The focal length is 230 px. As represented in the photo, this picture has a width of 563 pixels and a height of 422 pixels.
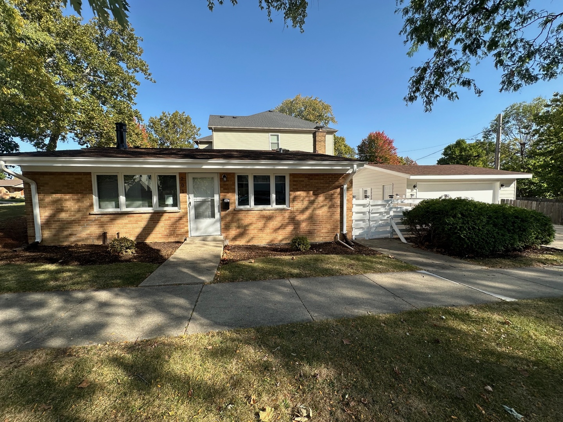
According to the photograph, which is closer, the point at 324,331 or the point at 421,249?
the point at 324,331

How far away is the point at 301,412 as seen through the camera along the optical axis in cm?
171

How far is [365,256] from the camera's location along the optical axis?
20.4ft

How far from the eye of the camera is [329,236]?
7.96m

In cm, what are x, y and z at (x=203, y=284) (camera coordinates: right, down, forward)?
(-141, 133, 416)

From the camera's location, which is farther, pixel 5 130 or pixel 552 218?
pixel 5 130

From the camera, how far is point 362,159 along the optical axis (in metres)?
34.5

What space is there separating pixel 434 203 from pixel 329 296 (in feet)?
19.4

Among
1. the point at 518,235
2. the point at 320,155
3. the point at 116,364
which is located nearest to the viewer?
the point at 116,364

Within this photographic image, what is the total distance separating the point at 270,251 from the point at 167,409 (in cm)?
512

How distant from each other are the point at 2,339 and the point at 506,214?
33.5 feet

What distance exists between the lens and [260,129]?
1895cm

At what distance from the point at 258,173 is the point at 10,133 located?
79.6 feet

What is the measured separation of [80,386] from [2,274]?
4.62 metres

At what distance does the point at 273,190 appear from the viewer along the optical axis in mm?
7523

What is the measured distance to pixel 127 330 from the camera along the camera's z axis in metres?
2.72

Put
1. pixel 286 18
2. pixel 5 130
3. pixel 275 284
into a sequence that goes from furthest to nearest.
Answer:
pixel 5 130 > pixel 286 18 > pixel 275 284

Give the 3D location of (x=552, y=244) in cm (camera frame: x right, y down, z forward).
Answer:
(888, 110, 754)

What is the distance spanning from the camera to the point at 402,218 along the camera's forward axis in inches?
336

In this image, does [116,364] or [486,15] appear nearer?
[116,364]

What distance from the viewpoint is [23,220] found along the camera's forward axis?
9.71 m

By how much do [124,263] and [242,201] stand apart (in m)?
3.55

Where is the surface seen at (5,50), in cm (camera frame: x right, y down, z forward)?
(-995, -579, 828)
